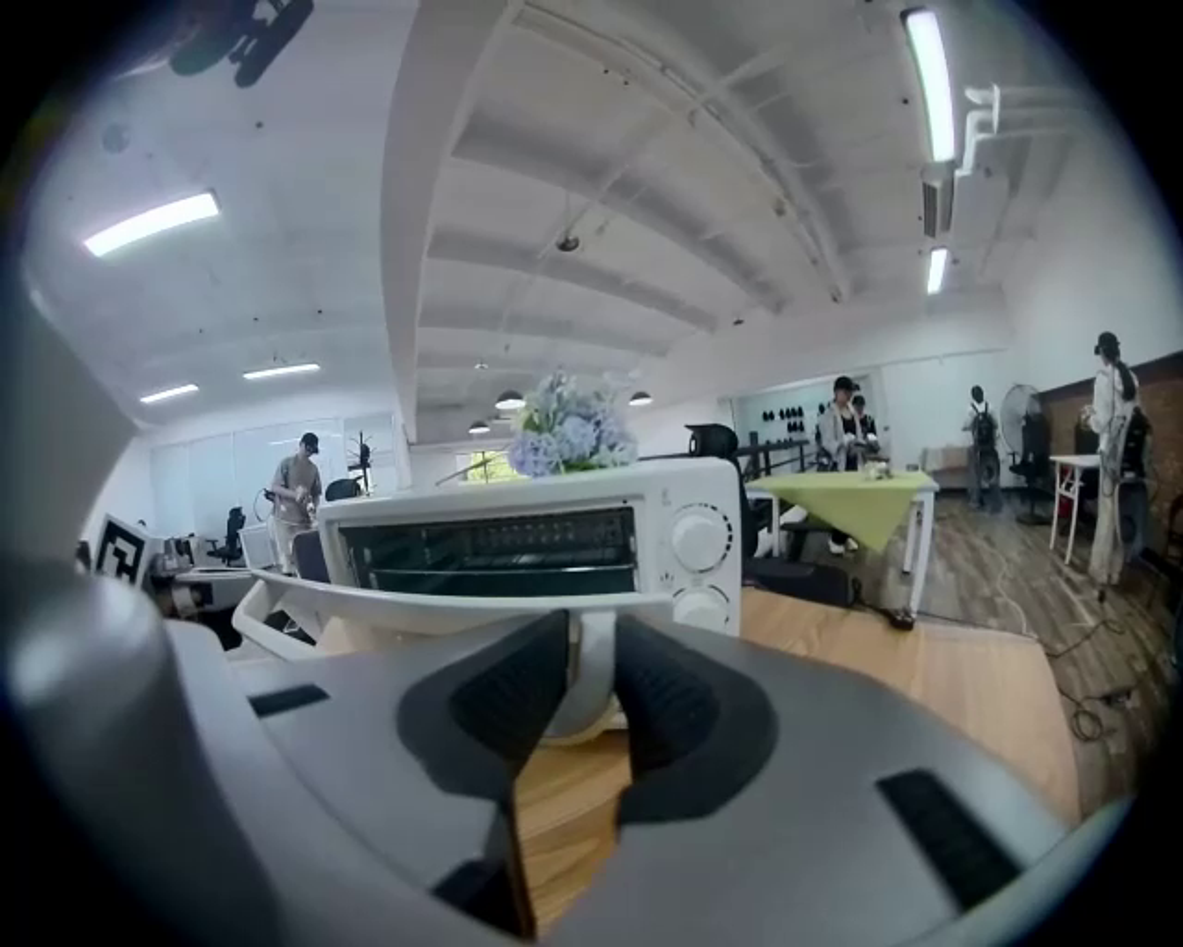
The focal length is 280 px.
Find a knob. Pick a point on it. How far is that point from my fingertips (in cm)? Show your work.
Where the fingertips would meet: at (580, 607), depth ~ 10.7 cm
Knob: at (699, 531), depth ~ 18.6 cm
Ahead = object depth - fingertip depth = 18.6 - 10.7 = 7.9 cm
Right of the fingertips ~ 7.8 cm
Down from the fingertips ~ -1.5 cm
Distance = sqrt(ahead**2 + right**2 + down**2) = sqrt(7.9**2 + 7.8**2 + (-1.5)**2) = 11.2 cm
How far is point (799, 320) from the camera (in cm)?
416.6
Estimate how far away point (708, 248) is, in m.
2.887
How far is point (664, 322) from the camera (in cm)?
508.5
